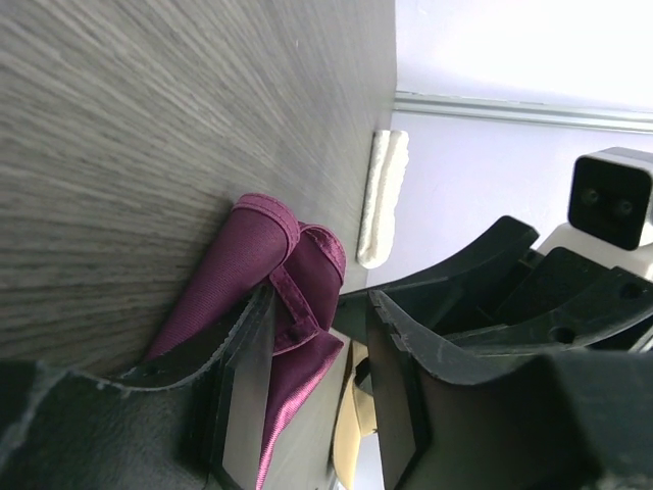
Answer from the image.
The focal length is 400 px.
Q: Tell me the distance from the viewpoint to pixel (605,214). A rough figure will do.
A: Approx. 20 cm
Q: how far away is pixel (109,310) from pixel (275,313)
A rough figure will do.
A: Approx. 6 cm
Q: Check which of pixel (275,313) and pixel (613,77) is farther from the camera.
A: Pixel (613,77)
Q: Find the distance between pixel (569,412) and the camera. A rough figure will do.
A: Approx. 3 cm
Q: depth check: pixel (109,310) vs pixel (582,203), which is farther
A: Pixel (582,203)
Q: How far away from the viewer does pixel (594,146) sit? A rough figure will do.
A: Approx. 72 cm
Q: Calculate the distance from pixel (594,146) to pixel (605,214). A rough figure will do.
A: Approx. 65 cm
